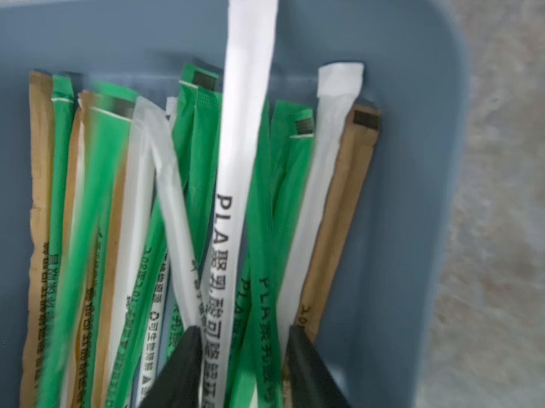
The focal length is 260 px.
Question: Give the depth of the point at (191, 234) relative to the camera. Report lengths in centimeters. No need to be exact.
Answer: ~10 cm

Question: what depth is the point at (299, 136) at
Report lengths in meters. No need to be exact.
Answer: ~0.09 m

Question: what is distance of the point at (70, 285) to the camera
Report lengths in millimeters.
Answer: ~114 mm

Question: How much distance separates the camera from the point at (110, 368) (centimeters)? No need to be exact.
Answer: ~12 cm

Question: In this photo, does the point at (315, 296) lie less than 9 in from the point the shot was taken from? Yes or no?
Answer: Yes

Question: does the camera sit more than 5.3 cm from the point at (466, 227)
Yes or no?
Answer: Yes

